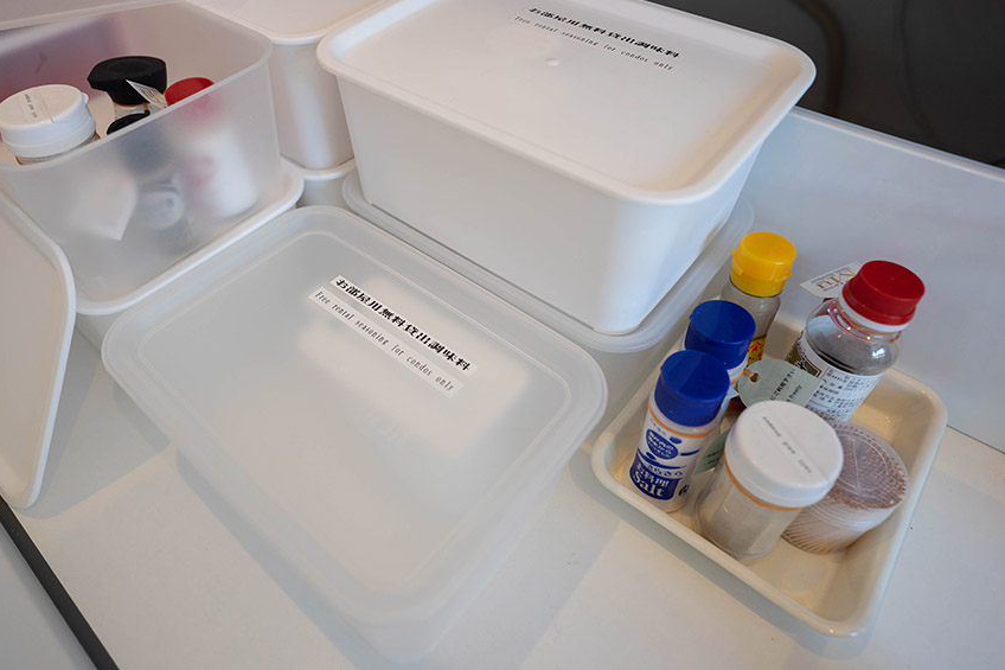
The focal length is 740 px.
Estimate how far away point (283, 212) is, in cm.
45.4
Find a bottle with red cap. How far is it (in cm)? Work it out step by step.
Location: (856, 337)
Edges: (812, 409), (900, 265)
Apparent size = √((900 - 812)² + (409 - 265)²) = 169 px
True size ≈ 7.8 cm
Distance from the camera = focal length × true size / apparent size = 740 × 7.8 / 169 = 34.2 cm
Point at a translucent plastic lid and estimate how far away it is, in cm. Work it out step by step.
Location: (359, 403)
Edges: (135, 307), (548, 485)
Apparent size = √((548 - 135)² + (485 - 307)²) = 450 px
True size ≈ 22.3 cm
Distance from the camera = focal length × true size / apparent size = 740 × 22.3 / 450 = 36.7 cm
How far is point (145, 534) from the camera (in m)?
0.38
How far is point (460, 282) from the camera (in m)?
0.40
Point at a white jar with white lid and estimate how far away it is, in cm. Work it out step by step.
Location: (767, 477)
Edges: (717, 546), (813, 414)
Apparent size = √((813 - 717)² + (546 - 414)²) = 163 px
True size ≈ 6.7 cm
Distance from the camera = focal length × true size / apparent size = 740 × 6.7 / 163 = 30.4 cm
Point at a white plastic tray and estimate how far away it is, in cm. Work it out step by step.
Location: (787, 567)
Edges: (602, 484), (913, 512)
Apparent size = √((913 - 602)² + (512 - 484)²) = 312 px
True size ≈ 14.5 cm
Distance from the camera = focal length × true size / apparent size = 740 × 14.5 / 312 = 34.4 cm
